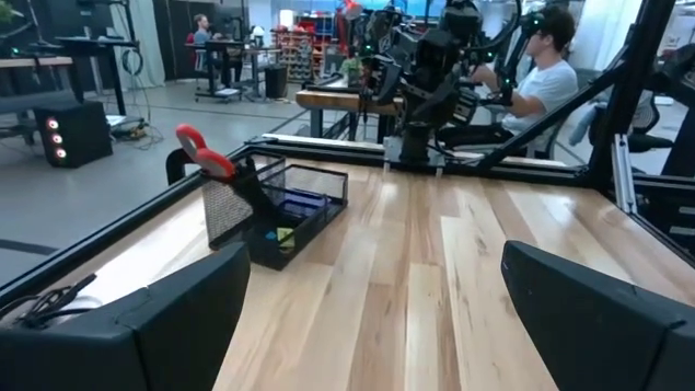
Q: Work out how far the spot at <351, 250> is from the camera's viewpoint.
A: Roughly 17.9 inches.
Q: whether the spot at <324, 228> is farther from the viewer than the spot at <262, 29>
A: No.
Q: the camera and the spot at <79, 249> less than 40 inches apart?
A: Yes.
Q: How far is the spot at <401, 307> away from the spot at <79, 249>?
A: Roughly 14.4 inches.
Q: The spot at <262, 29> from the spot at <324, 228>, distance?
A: Roughly 202.2 inches.
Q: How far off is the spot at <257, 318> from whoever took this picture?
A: Roughly 13.3 inches.
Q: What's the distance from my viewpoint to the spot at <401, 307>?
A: Roughly 14.2 inches.
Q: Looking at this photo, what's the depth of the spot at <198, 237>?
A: Roughly 18.3 inches.
